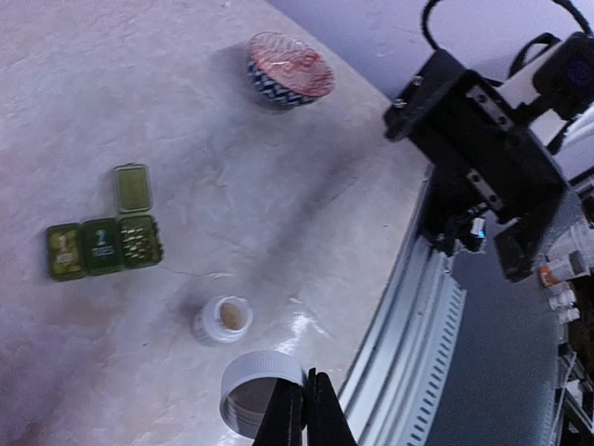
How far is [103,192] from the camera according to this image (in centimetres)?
24.6

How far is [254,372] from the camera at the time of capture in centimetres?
8.4

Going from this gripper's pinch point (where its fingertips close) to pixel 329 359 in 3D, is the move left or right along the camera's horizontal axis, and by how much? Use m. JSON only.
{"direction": "right", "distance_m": 0.028}

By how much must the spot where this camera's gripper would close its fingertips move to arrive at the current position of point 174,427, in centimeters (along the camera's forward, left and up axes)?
(10.2, 9.2, -9.9)

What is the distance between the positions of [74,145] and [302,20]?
549mm

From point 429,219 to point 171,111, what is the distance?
1.174 ft

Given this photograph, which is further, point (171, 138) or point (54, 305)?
point (171, 138)

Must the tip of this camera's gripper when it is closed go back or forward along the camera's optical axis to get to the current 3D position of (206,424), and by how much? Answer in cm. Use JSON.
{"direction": "forward", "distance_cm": 11.4}

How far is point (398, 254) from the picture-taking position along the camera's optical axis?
388mm

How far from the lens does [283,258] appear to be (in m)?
0.306

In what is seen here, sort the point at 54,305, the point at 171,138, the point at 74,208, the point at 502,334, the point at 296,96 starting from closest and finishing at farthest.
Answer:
the point at 54,305 < the point at 74,208 < the point at 171,138 < the point at 296,96 < the point at 502,334

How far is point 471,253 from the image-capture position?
47.3 cm

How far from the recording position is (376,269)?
0.359 m

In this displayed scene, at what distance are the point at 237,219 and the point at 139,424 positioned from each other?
195 mm

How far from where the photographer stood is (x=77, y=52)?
285mm

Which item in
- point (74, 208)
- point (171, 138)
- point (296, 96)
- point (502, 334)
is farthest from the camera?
point (502, 334)

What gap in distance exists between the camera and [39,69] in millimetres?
251

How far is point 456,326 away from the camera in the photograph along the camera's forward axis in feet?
1.257

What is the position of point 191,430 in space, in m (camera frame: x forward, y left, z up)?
(0.201, 0.079, -0.153)

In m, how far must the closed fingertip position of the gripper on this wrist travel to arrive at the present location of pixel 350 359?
0.219

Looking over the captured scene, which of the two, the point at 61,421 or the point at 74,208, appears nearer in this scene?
the point at 61,421

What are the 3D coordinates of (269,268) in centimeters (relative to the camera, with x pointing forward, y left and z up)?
(29.5, 2.6, -4.1)

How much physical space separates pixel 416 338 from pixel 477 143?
0.237 meters

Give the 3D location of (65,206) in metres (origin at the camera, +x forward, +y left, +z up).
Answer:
(0.223, 0.191, 0.014)

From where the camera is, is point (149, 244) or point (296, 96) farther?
point (296, 96)

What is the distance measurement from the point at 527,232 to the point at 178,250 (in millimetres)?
251

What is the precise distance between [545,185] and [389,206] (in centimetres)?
25.2
